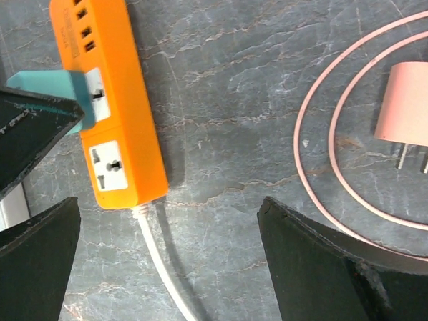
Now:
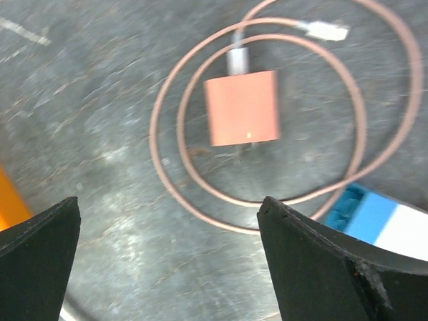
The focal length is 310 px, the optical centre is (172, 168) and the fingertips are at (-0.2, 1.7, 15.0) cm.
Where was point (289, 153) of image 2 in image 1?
out of view
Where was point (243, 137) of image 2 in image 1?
out of view
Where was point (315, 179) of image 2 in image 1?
out of view
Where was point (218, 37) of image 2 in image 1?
out of view
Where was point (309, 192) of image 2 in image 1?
out of view
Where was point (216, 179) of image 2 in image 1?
[358, 178]
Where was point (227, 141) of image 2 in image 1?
[401, 138]
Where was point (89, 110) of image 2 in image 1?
[237, 67]
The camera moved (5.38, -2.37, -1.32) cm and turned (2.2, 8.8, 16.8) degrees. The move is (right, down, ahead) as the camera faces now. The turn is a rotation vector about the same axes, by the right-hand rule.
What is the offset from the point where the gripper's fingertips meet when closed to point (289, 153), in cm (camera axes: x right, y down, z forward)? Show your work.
In image 1: out of view, so can't triangulate
Depth ≈ 21.5 cm
Right of the camera = (x - centre x) × depth / focal length = (289 - 172) × 21.5 / 310 = 8.1 cm
Down from the camera = (y - centre y) × depth / focal length = (153 - 168) × 21.5 / 310 = -1.0 cm
Offset = (right, down, depth) - fingertips = (8.1, -1.0, 21.5) - (-0.2, 1.7, 15.0) = (8.3, -2.7, 6.5) cm
Would the fingertips close on that exact spot? no
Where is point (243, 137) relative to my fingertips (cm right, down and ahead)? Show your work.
In image 1: out of view, so can't triangulate
Depth ≈ 19.3 cm
Right of the camera = (x - centre x) × depth / focal length = (243 - 172) × 19.3 / 310 = 4.4 cm
Down from the camera = (y - centre y) × depth / focal length = (137 - 168) × 19.3 / 310 = -1.9 cm
Offset = (right, down, depth) - fingertips = (4.4, -1.9, 19.3) - (-0.2, 1.7, 15.0) = (4.6, -3.6, 4.3) cm
Would the fingertips close on that exact spot? no
